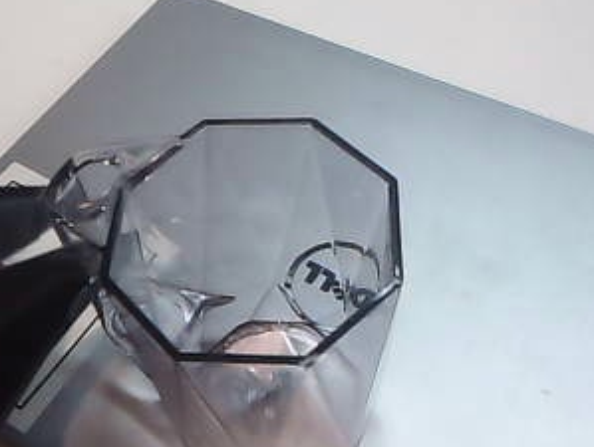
**Question:** Could you estimate how far the surface at (253, 8) is from the camera in mm? No need to be exact. Say it as you would aloud.
**Answer:** Four hundred sixty-nine millimetres

**Question:** How far off is the surface at (98, 100) from whoever took this picture in mm? No need to be exact. Say it as you would aloud.
**Answer:** Four hundred seven millimetres

**Question:** What is the distance between the camera and the surface at (249, 46) in mm? No need to be exact. Say it as you would aloud.
**Answer:** Four hundred twenty-four millimetres

**Question:** If I'm looking through this camera, how far away is the surface at (38, 0) in mm? No need to be exact. Say it as you would aloud.
**Answer:** Four hundred eighty-three millimetres

**Question:** The surface at (453, 175) or the surface at (86, 253): which one is nearer the camera?
**Answer:** The surface at (86, 253)

**Question:** how far apart the surface at (253, 8) and the surface at (98, 100)
In mm, please. No need to be exact. Say it as you would aloud.
**Answer:** One hundred eight millimetres

